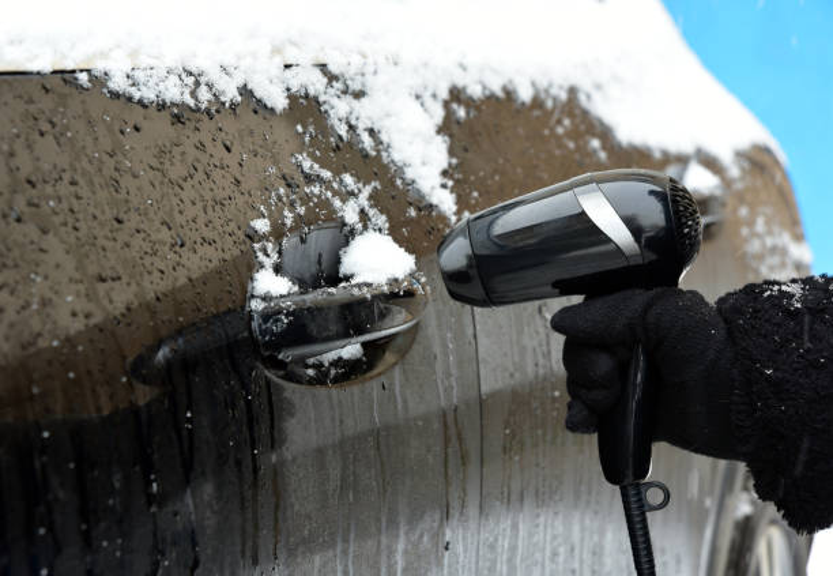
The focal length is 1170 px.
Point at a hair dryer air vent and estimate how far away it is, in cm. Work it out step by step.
Location: (685, 221)
Opposite edges: (675, 180), (690, 264)
Size in the image = sqrt((690 - 675)^2 + (264 - 180)^2) = 85 px
Actual size: about 6.0 cm
Distance = focal length * actual size / size in the image = 1170 * 6.0 / 85 = 82.6 cm
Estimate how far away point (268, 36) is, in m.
0.755
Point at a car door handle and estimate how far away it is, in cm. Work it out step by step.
Location: (336, 317)
Opposite edges: (252, 334), (425, 300)
Size in the image = sqrt((425 - 252)^2 + (334 - 300)^2) = 176 px
Actual size: about 11.0 cm
Distance = focal length * actual size / size in the image = 1170 * 11.0 / 176 = 73.1 cm
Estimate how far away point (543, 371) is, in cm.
93.1
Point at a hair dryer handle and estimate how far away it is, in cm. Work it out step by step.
Location: (629, 426)
Opposite edges: (619, 485), (641, 345)
Size in the image = sqrt((641 - 619)^2 + (485 - 345)^2) = 142 px
Actual size: about 10.3 cm
Distance = focal length * actual size / size in the image = 1170 * 10.3 / 142 = 84.9 cm
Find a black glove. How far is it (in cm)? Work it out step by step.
Location: (670, 361)
Opposite edges: (558, 312), (730, 407)
Size in the image = sqrt((730 - 558)^2 + (407 - 312)^2) = 196 px
Actual size: about 14.0 cm
Distance = focal length * actual size / size in the image = 1170 * 14.0 / 196 = 83.6 cm
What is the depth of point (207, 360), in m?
0.689
